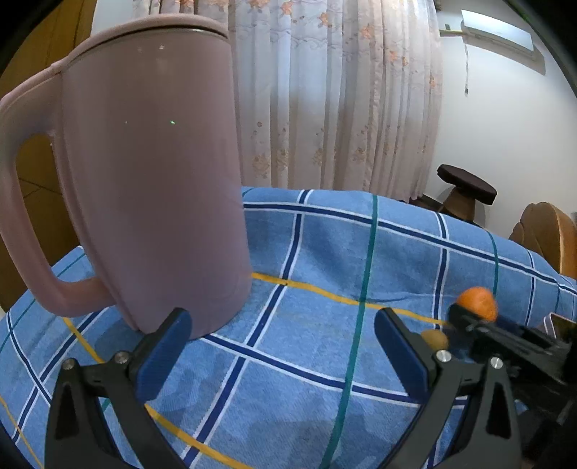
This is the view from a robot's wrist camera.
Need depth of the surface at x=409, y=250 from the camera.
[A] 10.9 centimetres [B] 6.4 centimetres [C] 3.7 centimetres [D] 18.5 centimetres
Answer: D
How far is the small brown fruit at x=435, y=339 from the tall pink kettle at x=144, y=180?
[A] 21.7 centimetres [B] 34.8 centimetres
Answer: A
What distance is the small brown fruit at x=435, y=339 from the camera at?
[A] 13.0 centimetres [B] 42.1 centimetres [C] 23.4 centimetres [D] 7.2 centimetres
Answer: A
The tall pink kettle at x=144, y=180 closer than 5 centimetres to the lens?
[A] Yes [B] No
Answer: B
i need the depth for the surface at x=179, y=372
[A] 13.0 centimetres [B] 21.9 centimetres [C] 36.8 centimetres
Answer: A
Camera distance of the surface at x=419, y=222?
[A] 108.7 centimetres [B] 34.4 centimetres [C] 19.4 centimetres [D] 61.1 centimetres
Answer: C
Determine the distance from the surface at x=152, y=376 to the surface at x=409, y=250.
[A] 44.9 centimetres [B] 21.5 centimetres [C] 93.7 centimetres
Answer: B
